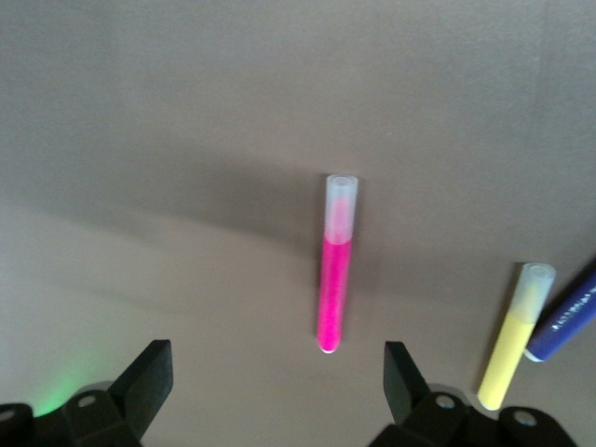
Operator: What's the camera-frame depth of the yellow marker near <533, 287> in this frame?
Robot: 0.194 m
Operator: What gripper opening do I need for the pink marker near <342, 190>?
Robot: 0.016 m
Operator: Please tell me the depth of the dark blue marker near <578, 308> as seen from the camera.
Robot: 0.198 m
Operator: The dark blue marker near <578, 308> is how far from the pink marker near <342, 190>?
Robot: 0.148 m
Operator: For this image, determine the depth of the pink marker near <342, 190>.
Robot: 0.183 m
